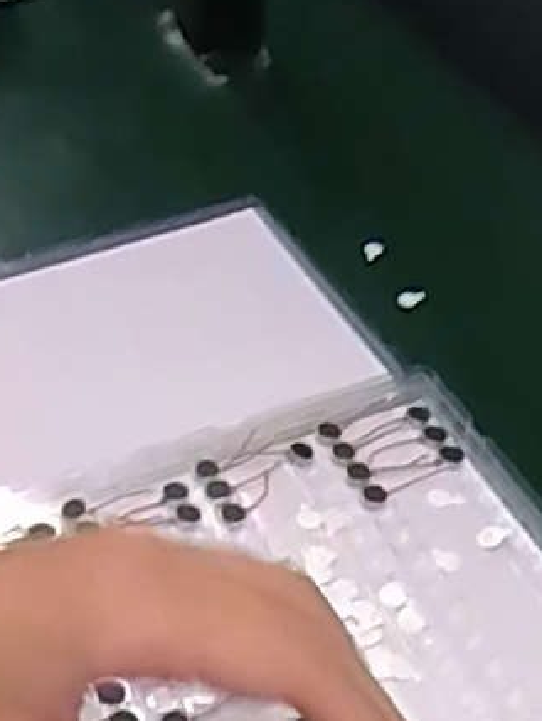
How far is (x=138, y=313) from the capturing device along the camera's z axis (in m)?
0.611

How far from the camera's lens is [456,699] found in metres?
0.345

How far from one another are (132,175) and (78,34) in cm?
8.9

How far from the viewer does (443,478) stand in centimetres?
41.5

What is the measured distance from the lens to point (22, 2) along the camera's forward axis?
729 mm

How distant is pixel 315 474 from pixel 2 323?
23.6 centimetres

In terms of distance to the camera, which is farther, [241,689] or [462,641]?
[462,641]

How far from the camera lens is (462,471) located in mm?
415

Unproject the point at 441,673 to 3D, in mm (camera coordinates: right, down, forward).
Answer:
(56, 101, 353)

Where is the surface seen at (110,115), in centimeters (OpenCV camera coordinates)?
(-9.7, -14.5, 69.4)

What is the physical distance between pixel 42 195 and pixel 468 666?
46.8 cm

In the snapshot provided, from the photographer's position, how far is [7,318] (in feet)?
1.908

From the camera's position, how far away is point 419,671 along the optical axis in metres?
0.352

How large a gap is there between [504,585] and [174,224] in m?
0.281

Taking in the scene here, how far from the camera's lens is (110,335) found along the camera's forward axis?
619 millimetres

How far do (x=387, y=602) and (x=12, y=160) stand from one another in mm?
439

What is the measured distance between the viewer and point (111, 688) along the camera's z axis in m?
0.278

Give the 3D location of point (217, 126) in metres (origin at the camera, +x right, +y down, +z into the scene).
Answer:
(-0.033, -0.141, 0.711)

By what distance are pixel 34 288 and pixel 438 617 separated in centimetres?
29.0
